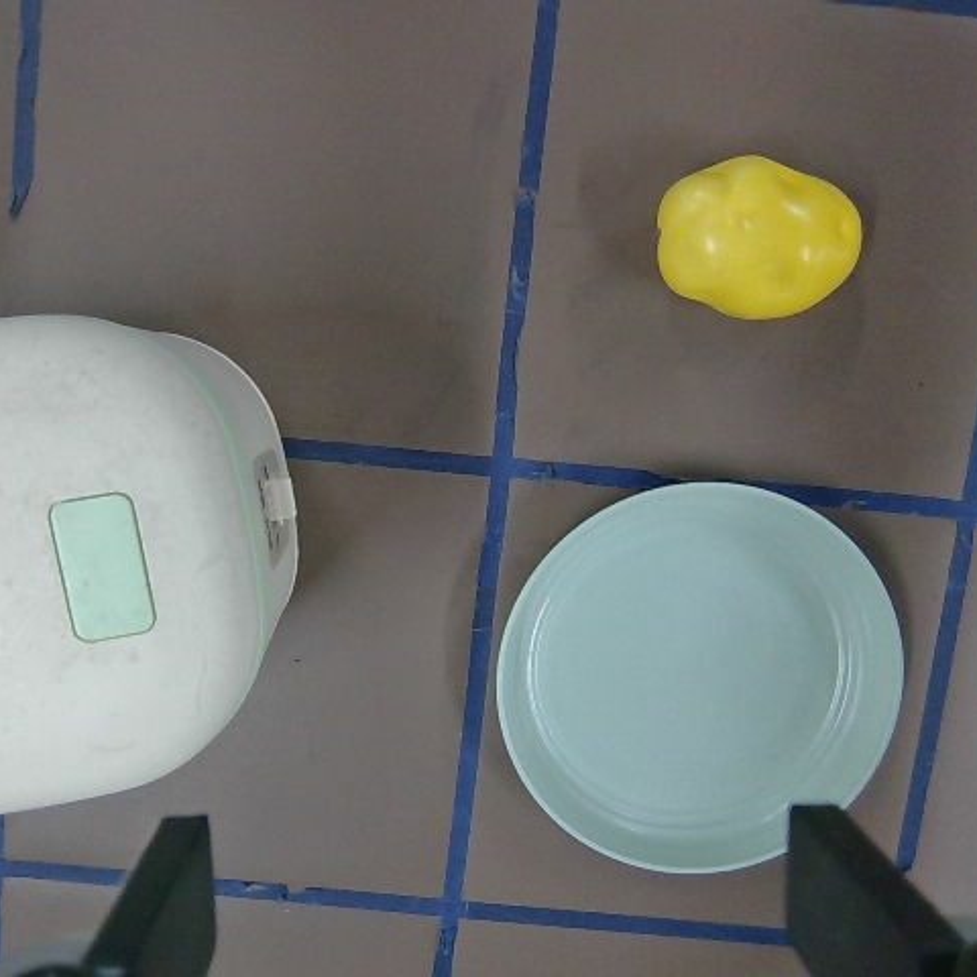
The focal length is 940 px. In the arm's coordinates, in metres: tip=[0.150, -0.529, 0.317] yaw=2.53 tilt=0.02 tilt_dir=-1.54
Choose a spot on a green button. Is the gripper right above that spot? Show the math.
Green button: at (96, 530)
Where the gripper would land: (456, 553)
Error right in the image ≈ -0.114 m
Error up in the image ≈ 0.037 m
Image right, in the arm's axes = (cos(yaw), sin(yaw)) = (cos(2.53), sin(2.53)) = (-0.819, 0.574)
Image up, in the arm's axes = (-sin(yaw), cos(yaw)) = (-0.574, -0.819)
Move = error right × image right + error up × image up = -0.114 × (-0.819, 0.574) + 0.037 × (-0.574, -0.819) = (0.072, -0.096) m
Goal = tip + move = (0.150, -0.529) + (0.072, -0.096) = (0.222, -0.625) m
Distance to move = √(0.072² + (-0.096)²) = 0.120 m
Lined up (within 0.02 m)? 0.120 ≥ 0.02, so no
